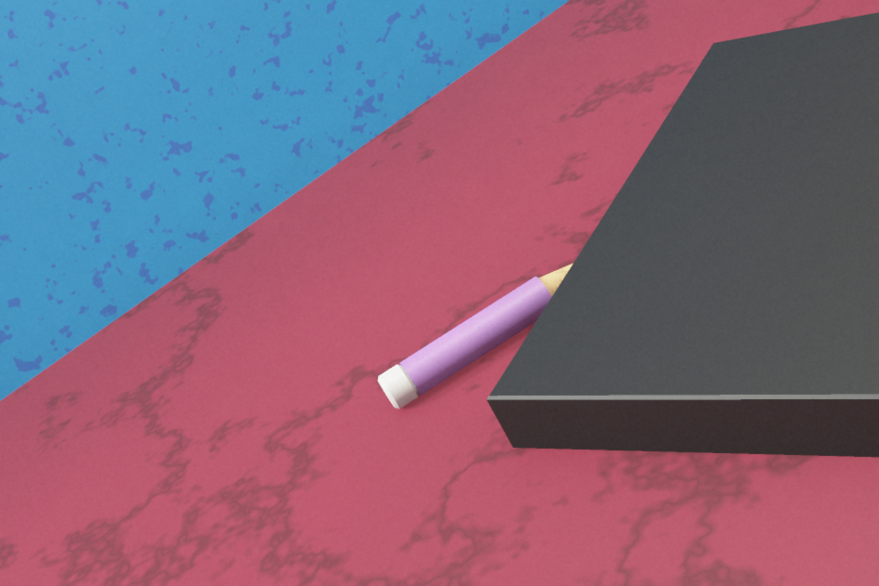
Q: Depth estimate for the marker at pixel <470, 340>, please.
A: roughly 0.416 m
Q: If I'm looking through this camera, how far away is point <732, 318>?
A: roughly 0.346 m
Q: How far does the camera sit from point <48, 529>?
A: roughly 0.456 m
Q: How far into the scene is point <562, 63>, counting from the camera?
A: roughly 0.588 m
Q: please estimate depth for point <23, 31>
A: roughly 0.665 m
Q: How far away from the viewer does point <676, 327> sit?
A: roughly 0.354 m
